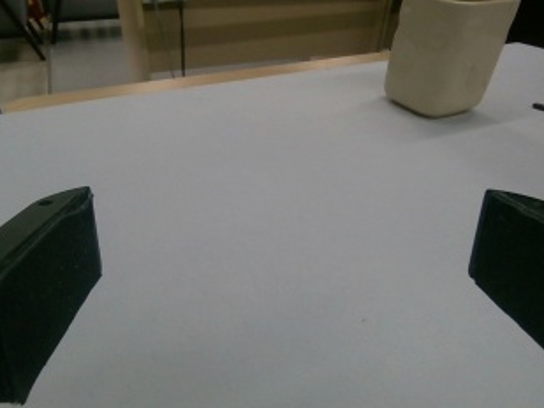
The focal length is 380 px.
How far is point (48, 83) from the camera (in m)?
2.449
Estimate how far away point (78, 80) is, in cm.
252.0
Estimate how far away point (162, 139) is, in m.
0.342
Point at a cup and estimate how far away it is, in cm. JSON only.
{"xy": [449, 46], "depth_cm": 34.2}
